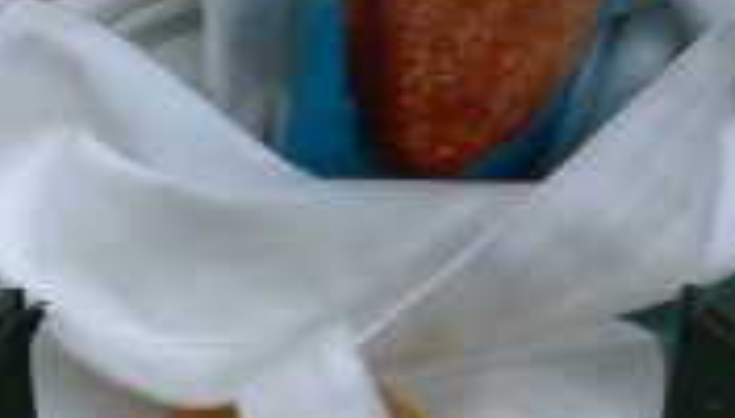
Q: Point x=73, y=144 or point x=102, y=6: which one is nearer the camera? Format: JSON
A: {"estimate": "point x=73, y=144"}
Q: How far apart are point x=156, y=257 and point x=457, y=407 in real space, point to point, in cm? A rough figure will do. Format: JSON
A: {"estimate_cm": 7}
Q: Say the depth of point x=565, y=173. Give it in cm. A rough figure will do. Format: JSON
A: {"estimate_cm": 18}
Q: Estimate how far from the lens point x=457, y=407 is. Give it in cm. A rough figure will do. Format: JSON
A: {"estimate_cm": 19}
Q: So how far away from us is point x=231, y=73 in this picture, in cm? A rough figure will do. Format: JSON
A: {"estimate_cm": 21}
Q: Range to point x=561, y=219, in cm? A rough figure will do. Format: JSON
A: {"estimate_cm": 17}
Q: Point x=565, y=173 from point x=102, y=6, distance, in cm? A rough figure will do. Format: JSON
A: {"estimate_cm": 14}
